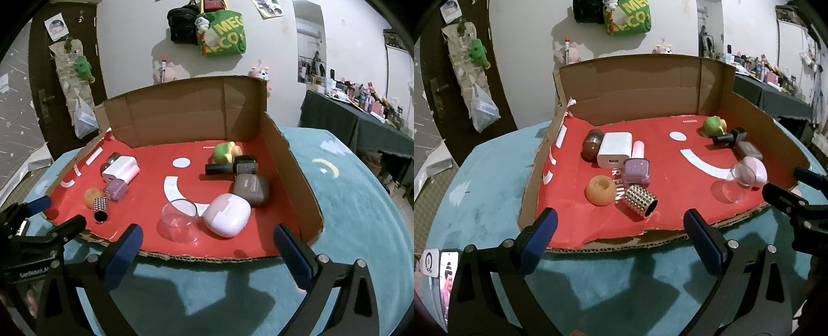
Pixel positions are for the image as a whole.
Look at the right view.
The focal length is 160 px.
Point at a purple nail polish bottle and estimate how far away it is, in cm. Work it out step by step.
Location: (636, 169)
Opposite edges: (624, 163), (649, 163)
Apparent size = 649 - 624 = 25 px
Physical size ≈ 3.2 cm
Distance from the camera = focal length × physical size / apparent size = 160 × 3.2 / 25 = 20.5 cm
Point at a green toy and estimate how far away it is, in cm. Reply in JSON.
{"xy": [713, 125], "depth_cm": 25.3}
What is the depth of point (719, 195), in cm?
17.1
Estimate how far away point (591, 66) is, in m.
0.247
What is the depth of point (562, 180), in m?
0.188
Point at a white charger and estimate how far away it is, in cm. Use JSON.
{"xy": [615, 149], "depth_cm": 21.6}
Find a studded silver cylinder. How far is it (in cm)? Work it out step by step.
Location: (640, 201)
Opposite edges: (626, 190), (653, 210)
Apparent size = √((653 - 626)² + (210 - 190)²) = 34 px
Physical size ≈ 3.5 cm
Distance from the camera = focal length × physical size / apparent size = 160 × 3.5 / 34 = 16.5 cm
